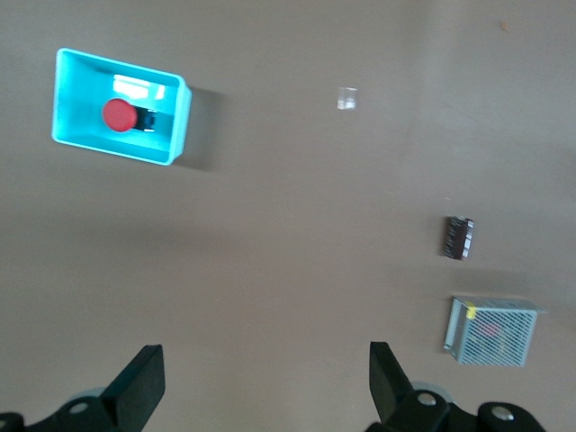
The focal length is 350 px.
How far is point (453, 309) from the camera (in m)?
0.567
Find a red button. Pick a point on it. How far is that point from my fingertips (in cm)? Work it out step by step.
Where the fingertips would meet: pixel (268, 351), depth ≈ 16.4 cm
Red button: pixel (121, 116), depth ≈ 41.0 cm
Forward = object depth - fingertip depth = 41.0 - 16.4 = 24.6 cm
Right of the fingertips ≈ -19.1 cm
Down from the fingertips ≈ -18.5 cm
Straight-line distance = √(forward² + right² + down²) = √(24.6² + (-19.1)² + (-18.5)²) = 36.2 cm
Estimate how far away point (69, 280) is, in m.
0.539
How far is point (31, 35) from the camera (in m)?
0.459
